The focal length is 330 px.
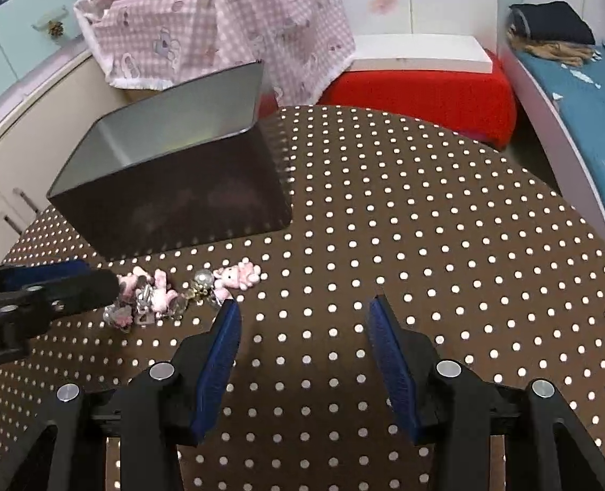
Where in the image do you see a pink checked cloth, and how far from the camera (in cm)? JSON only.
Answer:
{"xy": [212, 14], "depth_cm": 56.1}

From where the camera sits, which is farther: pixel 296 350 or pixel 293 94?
pixel 293 94

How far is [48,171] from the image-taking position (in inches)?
24.98

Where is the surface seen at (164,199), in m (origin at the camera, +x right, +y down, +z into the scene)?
(-0.075, -0.024, 0.167)

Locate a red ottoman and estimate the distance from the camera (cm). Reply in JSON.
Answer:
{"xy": [419, 94], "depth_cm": 101.9}

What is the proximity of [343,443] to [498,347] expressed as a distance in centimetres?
7.9

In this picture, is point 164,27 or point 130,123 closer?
point 130,123

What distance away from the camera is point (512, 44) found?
881 millimetres

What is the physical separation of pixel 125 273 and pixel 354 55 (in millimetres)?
1140

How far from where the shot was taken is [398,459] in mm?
107

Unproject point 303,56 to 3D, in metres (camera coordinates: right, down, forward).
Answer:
(0.004, -0.574, 0.881)

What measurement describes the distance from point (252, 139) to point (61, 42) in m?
1.005

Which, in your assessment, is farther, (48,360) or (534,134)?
(534,134)

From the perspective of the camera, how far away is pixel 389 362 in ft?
0.302

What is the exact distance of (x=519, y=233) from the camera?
0.153 meters

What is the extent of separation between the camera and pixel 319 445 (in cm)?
11.8

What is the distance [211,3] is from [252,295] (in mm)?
682

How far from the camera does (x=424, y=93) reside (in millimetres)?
1012

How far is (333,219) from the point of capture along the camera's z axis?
0.188m
